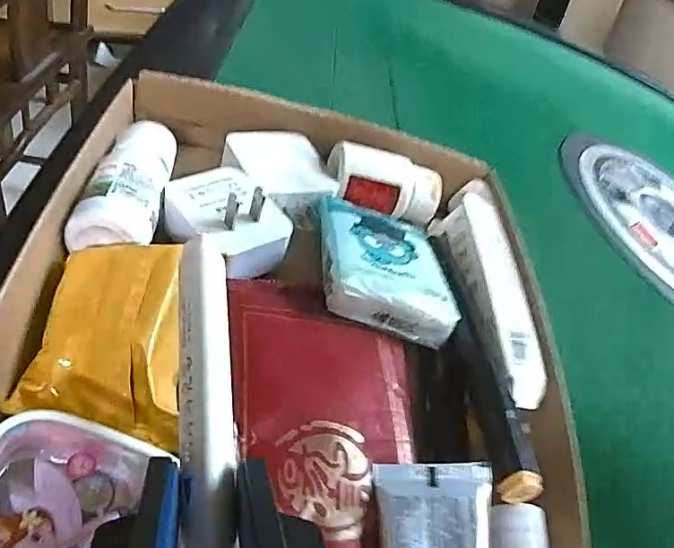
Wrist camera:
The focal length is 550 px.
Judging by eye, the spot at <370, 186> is 27.2 centimetres from the camera.
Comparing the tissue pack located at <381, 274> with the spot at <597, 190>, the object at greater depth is the spot at <597, 190>.
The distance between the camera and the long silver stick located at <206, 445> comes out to 11.5 centimetres.
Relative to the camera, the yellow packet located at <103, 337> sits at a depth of 16.4 centimetres.
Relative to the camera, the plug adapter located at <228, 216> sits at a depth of 22.1 centimetres.
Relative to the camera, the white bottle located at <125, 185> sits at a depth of 20.6 centimetres.
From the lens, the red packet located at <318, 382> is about 18.5 centimetres away.
